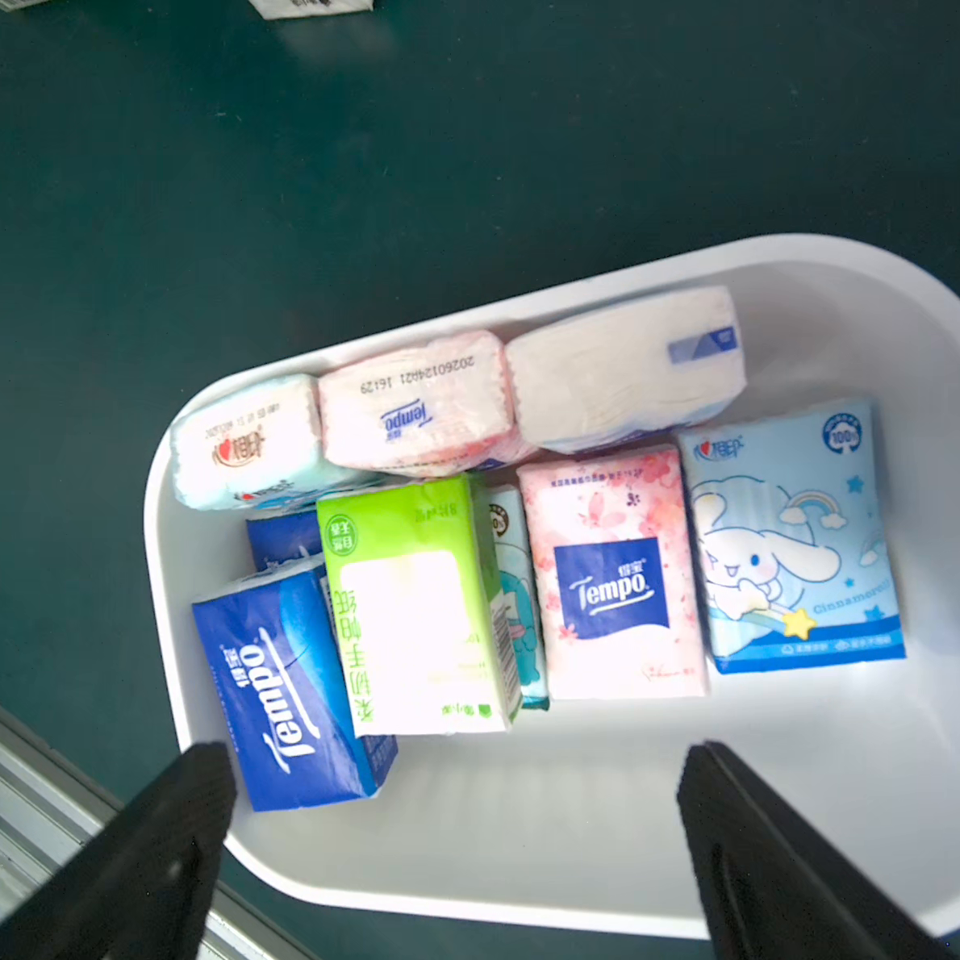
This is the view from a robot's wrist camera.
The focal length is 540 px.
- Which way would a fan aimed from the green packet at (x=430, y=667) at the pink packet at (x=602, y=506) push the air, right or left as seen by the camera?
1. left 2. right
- 2. right
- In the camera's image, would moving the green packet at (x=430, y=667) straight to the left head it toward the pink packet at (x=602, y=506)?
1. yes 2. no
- 2. no
